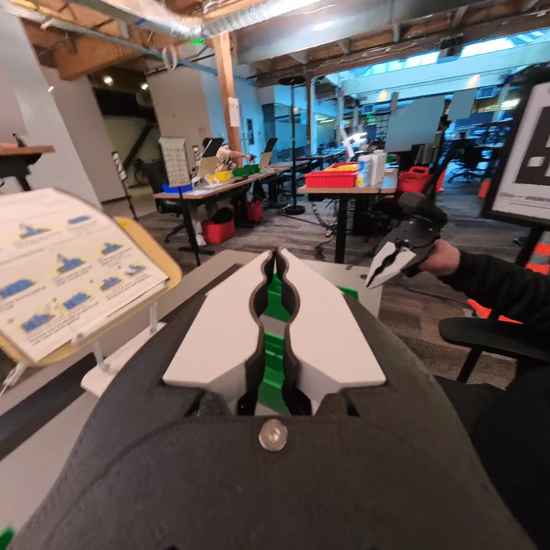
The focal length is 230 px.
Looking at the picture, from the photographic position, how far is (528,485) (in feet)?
0.92

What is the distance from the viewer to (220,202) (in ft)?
10.55

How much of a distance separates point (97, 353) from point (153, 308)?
14.7cm

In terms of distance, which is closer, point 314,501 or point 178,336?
point 314,501

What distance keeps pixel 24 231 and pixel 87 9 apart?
5.74 m

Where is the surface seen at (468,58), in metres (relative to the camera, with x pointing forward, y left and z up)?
(4.963, -4.156, 4.661)

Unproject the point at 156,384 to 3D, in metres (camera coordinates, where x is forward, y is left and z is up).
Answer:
(0.063, 0.032, -0.030)

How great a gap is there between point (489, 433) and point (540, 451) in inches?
2.78

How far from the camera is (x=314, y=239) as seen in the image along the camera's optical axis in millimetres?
3056

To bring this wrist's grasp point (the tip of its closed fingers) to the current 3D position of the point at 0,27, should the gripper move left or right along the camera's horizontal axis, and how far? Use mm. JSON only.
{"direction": "left", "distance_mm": 3465}

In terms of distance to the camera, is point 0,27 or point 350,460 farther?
point 0,27

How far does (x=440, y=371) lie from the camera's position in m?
1.23

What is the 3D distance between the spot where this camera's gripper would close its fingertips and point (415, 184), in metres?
2.38

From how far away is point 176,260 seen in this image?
2.82 meters

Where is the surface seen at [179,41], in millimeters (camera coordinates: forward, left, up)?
(4346, 1794, 4389)

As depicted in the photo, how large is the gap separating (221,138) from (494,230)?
3.48 m

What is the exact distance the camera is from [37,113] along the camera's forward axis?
10.844 ft

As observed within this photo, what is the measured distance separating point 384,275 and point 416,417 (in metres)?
0.42

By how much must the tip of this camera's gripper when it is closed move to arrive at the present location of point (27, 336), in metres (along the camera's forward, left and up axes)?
(0.241, 0.421, -0.121)

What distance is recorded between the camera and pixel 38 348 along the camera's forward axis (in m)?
0.39

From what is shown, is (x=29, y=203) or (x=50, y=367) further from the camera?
(x=50, y=367)

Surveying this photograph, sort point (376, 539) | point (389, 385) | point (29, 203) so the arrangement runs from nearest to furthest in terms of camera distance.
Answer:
1. point (376, 539)
2. point (389, 385)
3. point (29, 203)

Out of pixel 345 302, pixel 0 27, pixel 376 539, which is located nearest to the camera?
pixel 376 539

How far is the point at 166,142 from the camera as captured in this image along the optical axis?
1.64m

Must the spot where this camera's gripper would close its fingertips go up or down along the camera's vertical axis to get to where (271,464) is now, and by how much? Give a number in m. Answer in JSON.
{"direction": "down", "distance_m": 0.052}

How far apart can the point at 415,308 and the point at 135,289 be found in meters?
1.79

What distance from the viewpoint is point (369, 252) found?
8.224 feet
